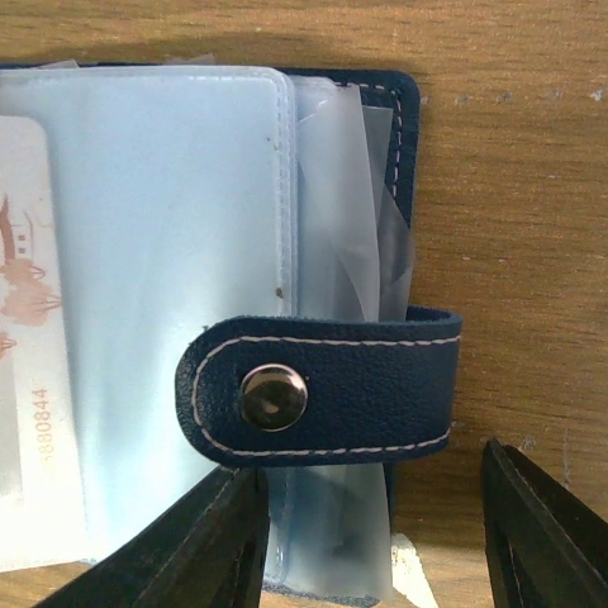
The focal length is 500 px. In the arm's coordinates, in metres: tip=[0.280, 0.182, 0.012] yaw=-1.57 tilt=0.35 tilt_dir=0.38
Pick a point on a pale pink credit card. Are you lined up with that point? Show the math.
Pale pink credit card: pixel (23, 481)
Where the gripper would land: (375, 476)
Offset right in the image: about -0.064 m
Offset up in the image: about 0.001 m
Image right, in the arm's axes = (cos(yaw), sin(yaw)) = (cos(-1.57), sin(-1.57)) = (0.001, -1.000)
Image up, in the arm's axes = (-sin(yaw), cos(yaw)) = (1.000, 0.001)
Move = offset right * image right + offset up * image up = -0.064 * (0.001, -1.000) + 0.001 * (1.000, 0.001) = (0.001, 0.064) m
Target = tip + move = (0.280, 0.182) + (0.001, 0.064) = (0.281, 0.246) m
Distance to move = sqrt(0.001^2 + 0.064^2) = 0.064 m
Lined up (within 0.02 m)? 0.064 >= 0.02, so no
